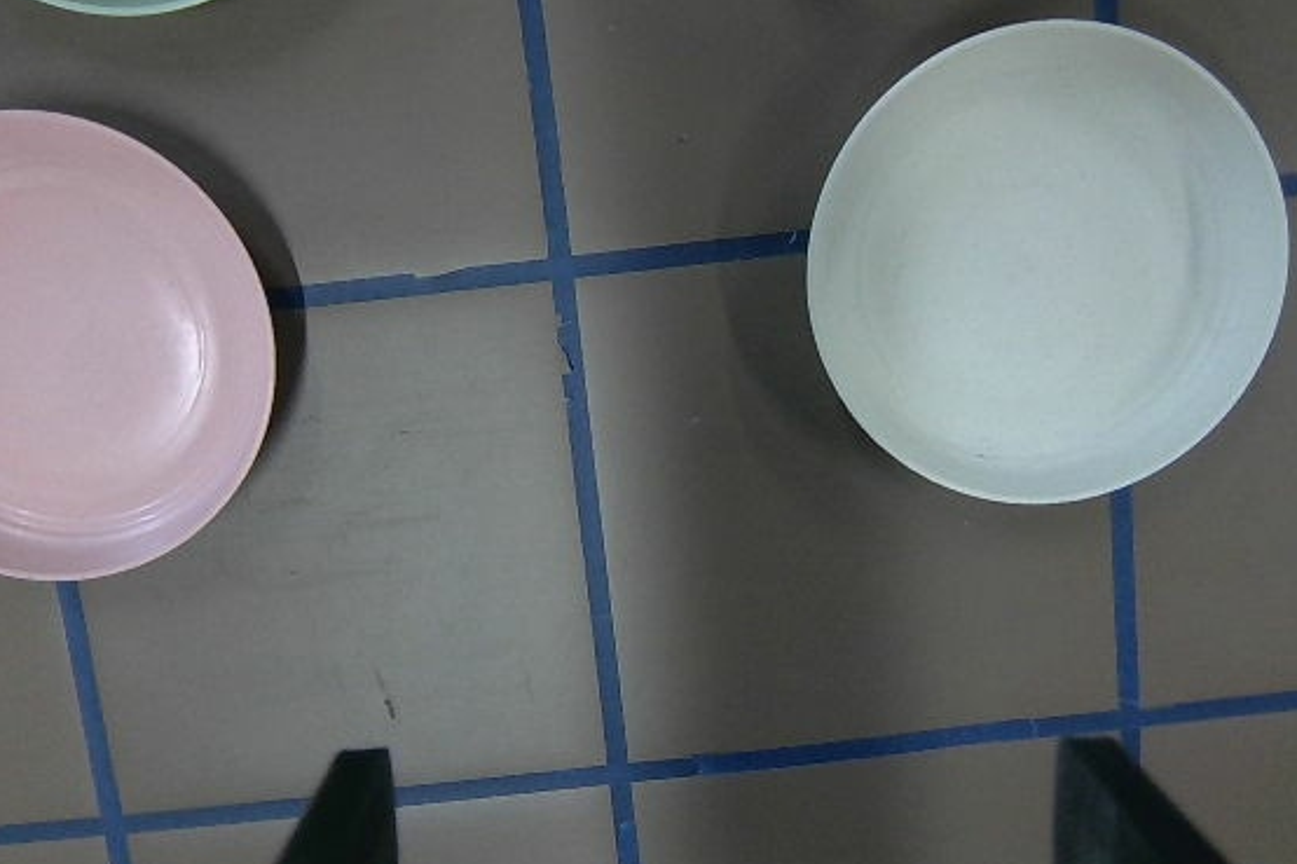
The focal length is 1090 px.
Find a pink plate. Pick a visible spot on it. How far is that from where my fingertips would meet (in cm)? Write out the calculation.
Where the fingertips would meet: at (717, 768), depth ≈ 16.0 cm
Pink plate: at (69, 340), depth ≈ 47.6 cm
Ahead = object depth − fingertip depth = 47.6 − 16.0 = 31.6 cm
Right of the fingertips ≈ -26.0 cm
Down from the fingertips ≈ -7.4 cm
Straight-line distance = √(ahead² + right² + down²) = √(31.6² + (-26.0)² + (-7.4)²) = 41.6 cm
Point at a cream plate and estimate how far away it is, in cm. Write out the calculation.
Position in the image: (1050, 261)
Edge pixels: (899, 461), (1197, 64)
Apparent size = √((1197 − 899)² + (461 − 64)²) = 496 px
True size ≈ 20.0 cm
Distance = focal length × true size / apparent size = 1090 × 20.0 / 496 = 44.0 cm
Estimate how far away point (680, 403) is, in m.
0.487
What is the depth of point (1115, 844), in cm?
12.9
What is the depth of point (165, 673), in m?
0.504
